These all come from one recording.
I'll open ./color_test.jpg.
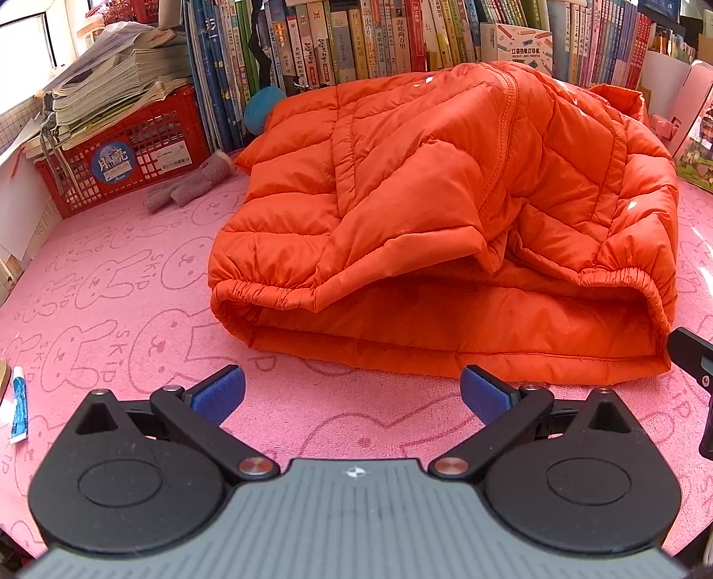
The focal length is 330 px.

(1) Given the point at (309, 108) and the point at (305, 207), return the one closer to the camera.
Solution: the point at (305, 207)
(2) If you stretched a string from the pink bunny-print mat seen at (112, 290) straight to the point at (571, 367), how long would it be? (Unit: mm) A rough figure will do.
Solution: 399mm
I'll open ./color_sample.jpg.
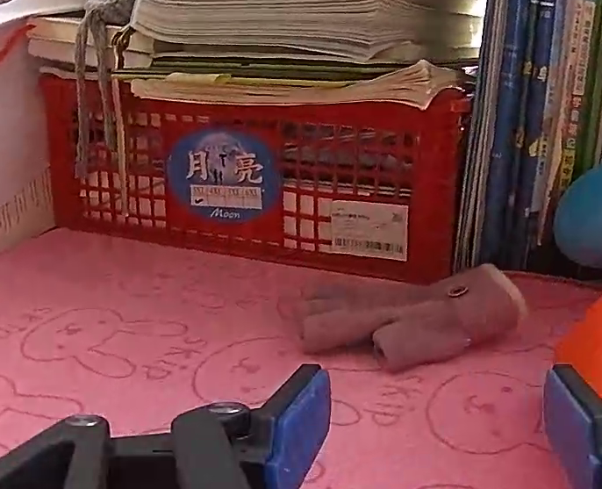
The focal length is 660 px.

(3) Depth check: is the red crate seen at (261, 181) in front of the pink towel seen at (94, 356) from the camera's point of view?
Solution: no
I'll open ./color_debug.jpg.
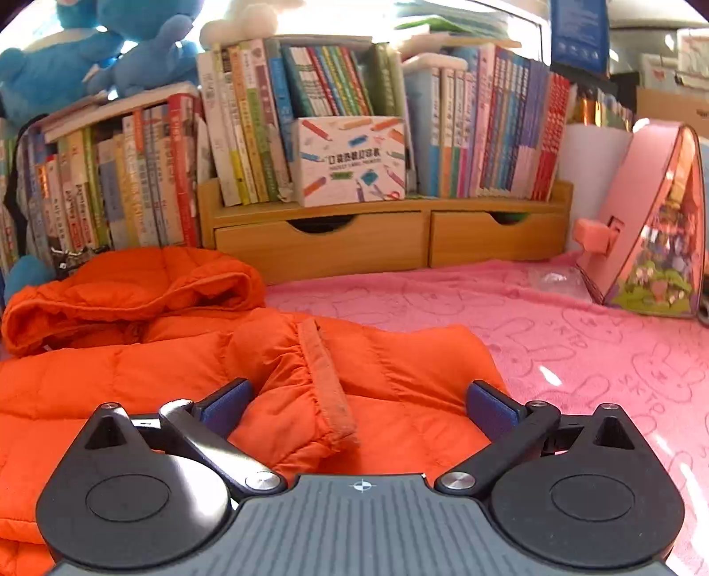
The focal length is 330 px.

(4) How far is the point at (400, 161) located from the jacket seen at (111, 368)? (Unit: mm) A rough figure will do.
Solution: 329mm
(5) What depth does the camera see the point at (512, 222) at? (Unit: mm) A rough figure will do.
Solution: 406mm
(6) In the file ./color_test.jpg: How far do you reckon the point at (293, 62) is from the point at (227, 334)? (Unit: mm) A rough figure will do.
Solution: 431mm
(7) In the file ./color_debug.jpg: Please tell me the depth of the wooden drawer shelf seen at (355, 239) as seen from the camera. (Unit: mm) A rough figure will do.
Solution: 356mm
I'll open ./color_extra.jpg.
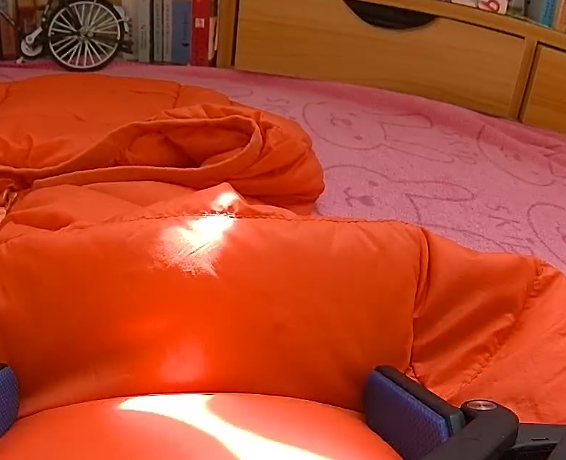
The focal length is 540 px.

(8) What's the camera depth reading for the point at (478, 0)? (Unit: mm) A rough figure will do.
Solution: 377mm
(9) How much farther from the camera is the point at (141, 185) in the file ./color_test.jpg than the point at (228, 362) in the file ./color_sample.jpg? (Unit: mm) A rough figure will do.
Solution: 97mm
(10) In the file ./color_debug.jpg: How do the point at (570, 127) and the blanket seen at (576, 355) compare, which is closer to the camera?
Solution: the blanket seen at (576, 355)
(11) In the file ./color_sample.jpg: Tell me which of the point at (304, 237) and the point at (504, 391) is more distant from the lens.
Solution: the point at (304, 237)
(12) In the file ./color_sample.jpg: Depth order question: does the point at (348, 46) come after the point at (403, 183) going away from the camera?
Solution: no
